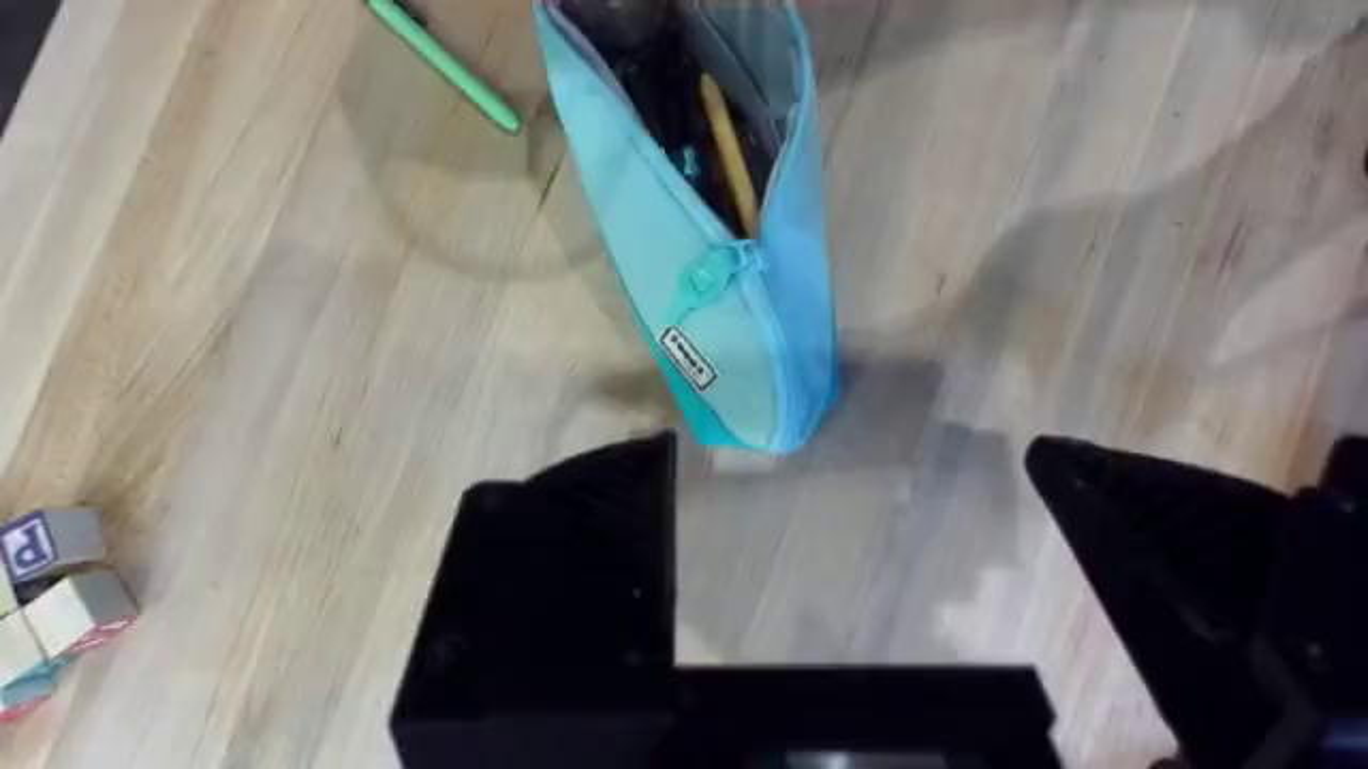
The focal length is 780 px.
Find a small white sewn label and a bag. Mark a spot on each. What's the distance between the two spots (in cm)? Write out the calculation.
Small white sewn label: at (687, 359), depth ≈ 35.7 cm
Bag: at (729, 295), depth ≈ 31.7 cm
Gap across the image ≈ 3.0 cm
Depth gap = 35.7 - 31.7 = 4.0 cm
Total distance = sqrt(gap across the image^2 + depth gap^2) = sqrt(3.0^2 + 4.0^2) = 5.0 cm
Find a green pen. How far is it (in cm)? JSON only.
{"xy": [486, 95], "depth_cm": 41.6}
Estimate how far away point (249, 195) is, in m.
0.43
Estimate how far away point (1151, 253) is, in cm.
38.7
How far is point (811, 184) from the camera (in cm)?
32.8
